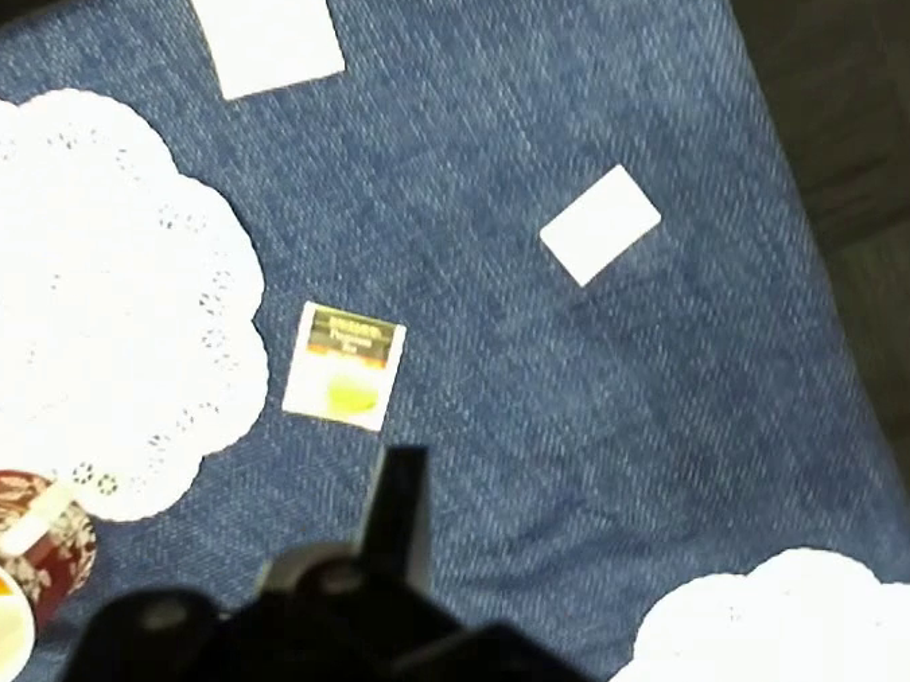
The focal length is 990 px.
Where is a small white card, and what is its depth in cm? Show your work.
Pixel: (263, 11)
Edge pixels: (208, 45), (327, 9)
Span in the image = √((327 - 208)² + (45 - 9)²) = 124 px
Real span ≈ 6.4 cm
Distance from the camera = focal length · real span / span in the image = 990 · 6.4 / 124 = 51.1 cm
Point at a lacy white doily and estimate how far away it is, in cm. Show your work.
Pixel: (35, 271)
Edge pixels: (27, 102), (40, 473)
Span in the image = √((40 - 27)² + (473 - 102)²) = 371 px
Real span ≈ 20.5 cm
Distance from the camera = focal length · real span / span in the image = 990 · 20.5 / 371 = 54.7 cm
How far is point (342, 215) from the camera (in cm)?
52.9
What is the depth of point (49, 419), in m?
0.555
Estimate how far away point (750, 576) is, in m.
0.607
